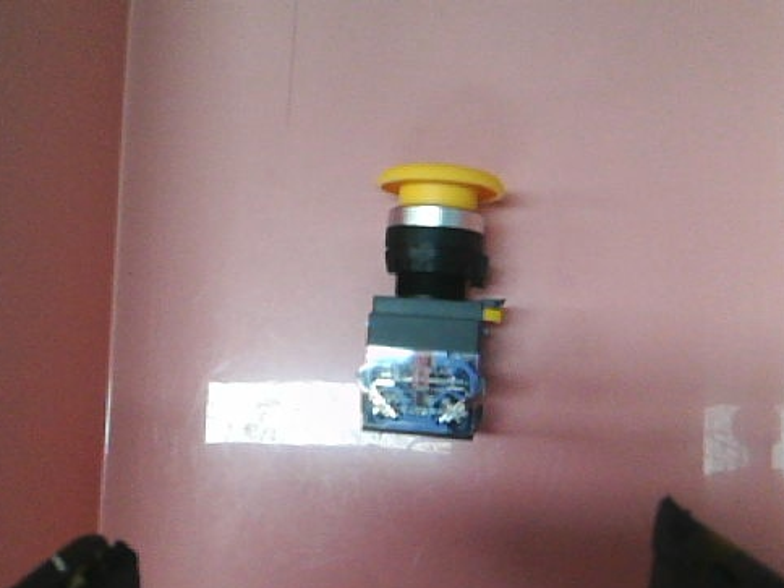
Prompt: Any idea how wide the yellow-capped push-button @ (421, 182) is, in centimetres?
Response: 1.2 centimetres

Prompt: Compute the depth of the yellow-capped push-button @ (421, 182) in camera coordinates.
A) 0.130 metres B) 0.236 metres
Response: B) 0.236 metres

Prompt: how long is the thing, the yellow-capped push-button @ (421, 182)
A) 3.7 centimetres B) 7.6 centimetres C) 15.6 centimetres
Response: A) 3.7 centimetres

